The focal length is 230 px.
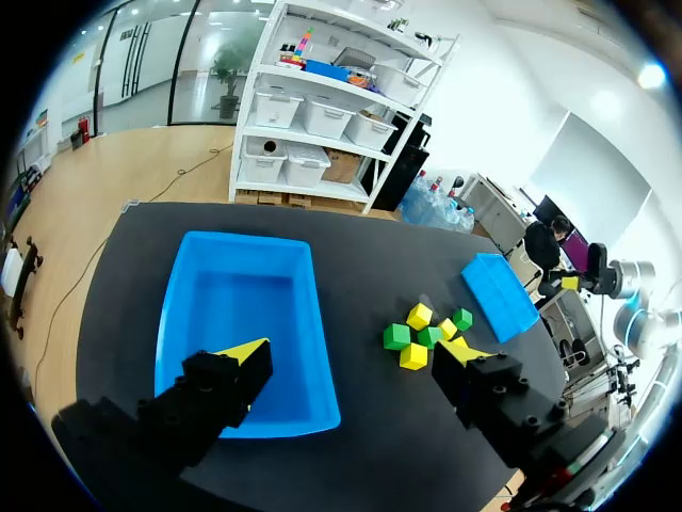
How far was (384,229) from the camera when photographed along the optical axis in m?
0.521

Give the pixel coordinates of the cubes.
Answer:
(434, 337)

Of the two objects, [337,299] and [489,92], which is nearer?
[337,299]

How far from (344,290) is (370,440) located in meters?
0.231

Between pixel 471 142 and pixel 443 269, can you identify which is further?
pixel 471 142

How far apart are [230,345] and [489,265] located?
0.647 meters

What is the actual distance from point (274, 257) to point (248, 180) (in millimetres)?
1331

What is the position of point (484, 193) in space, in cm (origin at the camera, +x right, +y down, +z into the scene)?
(186.9, -94.2, 266.0)

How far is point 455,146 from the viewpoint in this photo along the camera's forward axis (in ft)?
6.765

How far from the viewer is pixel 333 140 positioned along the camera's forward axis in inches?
51.15

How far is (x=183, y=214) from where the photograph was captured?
1.043 feet

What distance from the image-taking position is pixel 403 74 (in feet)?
3.391

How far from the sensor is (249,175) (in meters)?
1.322

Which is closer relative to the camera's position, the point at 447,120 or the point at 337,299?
the point at 337,299

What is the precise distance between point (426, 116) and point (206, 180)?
1.914m

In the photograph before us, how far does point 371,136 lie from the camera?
136.4 cm

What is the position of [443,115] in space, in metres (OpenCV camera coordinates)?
(0.928, -1.455, 1.773)

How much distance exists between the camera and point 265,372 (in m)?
0.098
